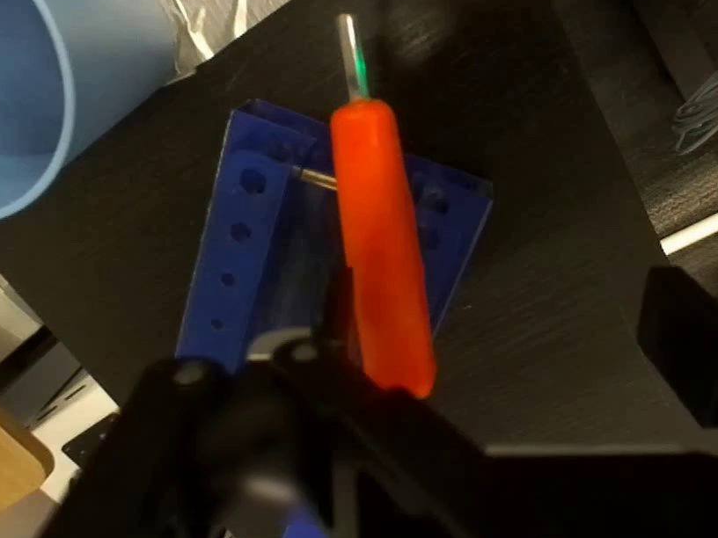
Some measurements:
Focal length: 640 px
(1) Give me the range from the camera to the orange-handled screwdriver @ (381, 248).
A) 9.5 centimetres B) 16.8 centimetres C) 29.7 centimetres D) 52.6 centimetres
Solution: B
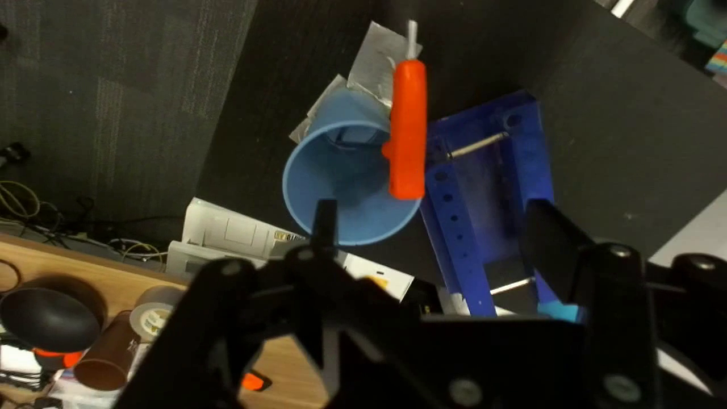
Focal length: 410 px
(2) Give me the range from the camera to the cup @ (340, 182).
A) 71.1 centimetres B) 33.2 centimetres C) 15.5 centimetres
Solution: B
